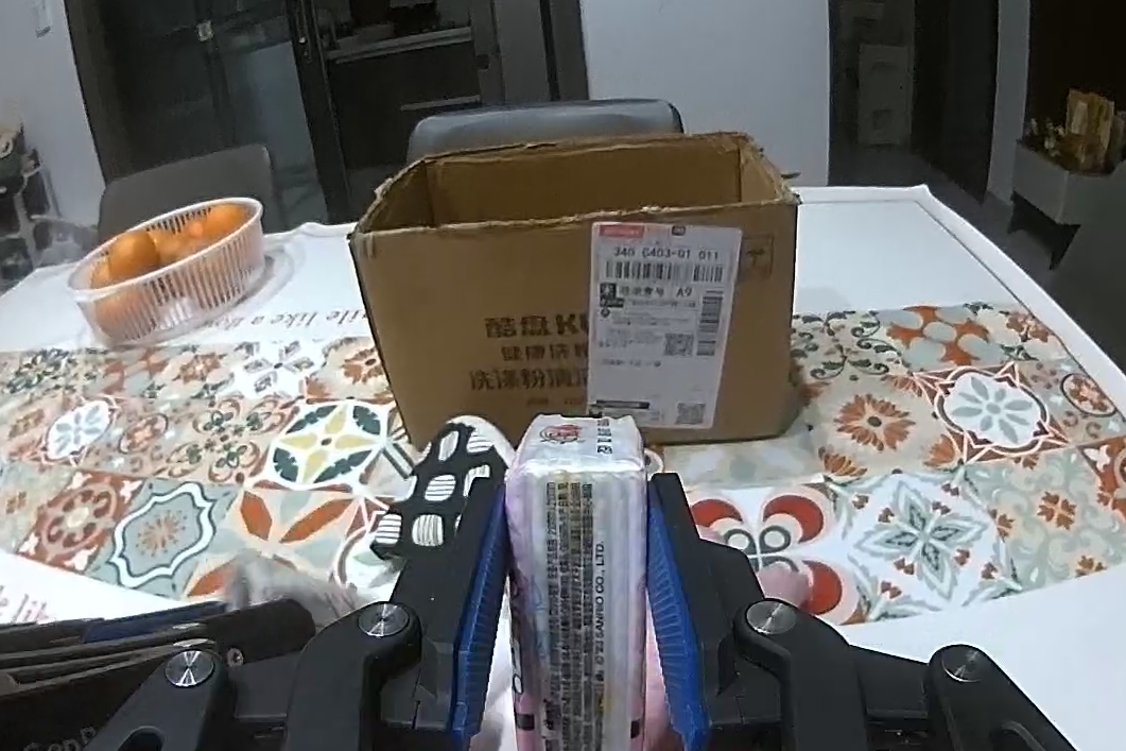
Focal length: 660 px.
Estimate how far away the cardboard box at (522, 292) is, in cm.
34.8
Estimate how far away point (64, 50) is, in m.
1.458
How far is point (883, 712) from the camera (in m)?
0.061
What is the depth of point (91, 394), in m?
0.500
